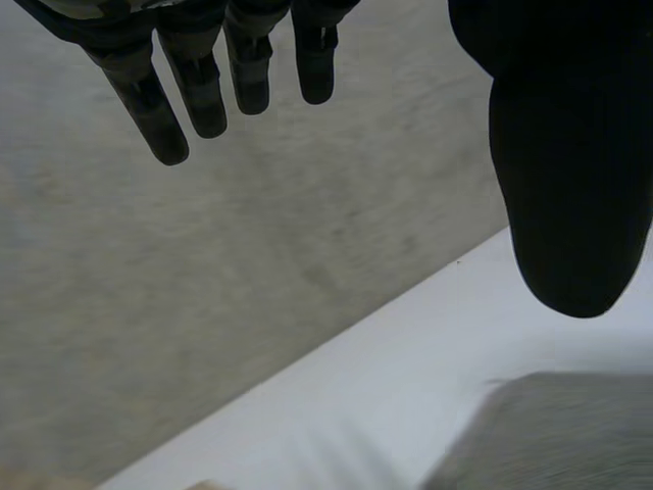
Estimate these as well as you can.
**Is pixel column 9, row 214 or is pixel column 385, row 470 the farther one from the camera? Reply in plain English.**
Measured from the camera, the farther of pixel column 9, row 214 and pixel column 385, row 470 is pixel column 9, row 214.

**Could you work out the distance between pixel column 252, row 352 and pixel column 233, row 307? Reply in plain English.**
The straight-line distance between pixel column 252, row 352 and pixel column 233, row 307 is 7.8 cm.

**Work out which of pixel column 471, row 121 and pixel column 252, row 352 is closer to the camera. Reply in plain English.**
Looking at pixel column 471, row 121 and pixel column 252, row 352, what sits nearer the lens is pixel column 252, row 352.

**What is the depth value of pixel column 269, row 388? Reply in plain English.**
The photo places pixel column 269, row 388 at a depth of 59.2 cm.

